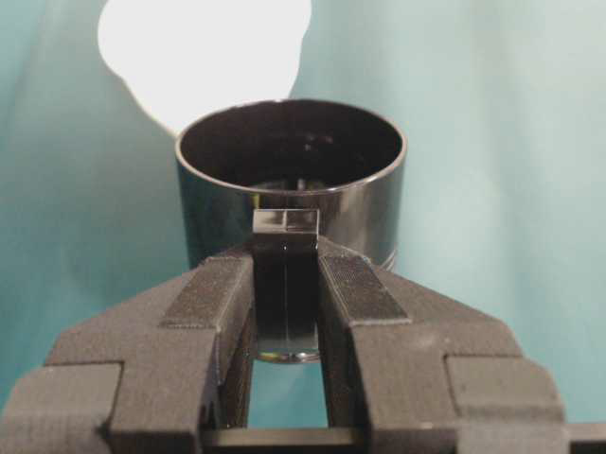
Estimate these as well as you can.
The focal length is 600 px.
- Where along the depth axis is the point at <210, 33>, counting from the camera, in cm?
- Roughly 31.8 centimetres from the viewpoint.
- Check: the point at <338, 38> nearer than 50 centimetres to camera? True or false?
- True.
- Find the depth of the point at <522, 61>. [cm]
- The camera is 30.6 centimetres from the point at <522, 61>.
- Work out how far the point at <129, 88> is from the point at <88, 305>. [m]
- Estimated: 0.213 metres.
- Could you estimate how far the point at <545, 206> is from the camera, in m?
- 0.262 metres, roughly.
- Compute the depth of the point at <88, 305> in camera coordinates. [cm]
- It's roughly 10.8 centimetres from the lens.
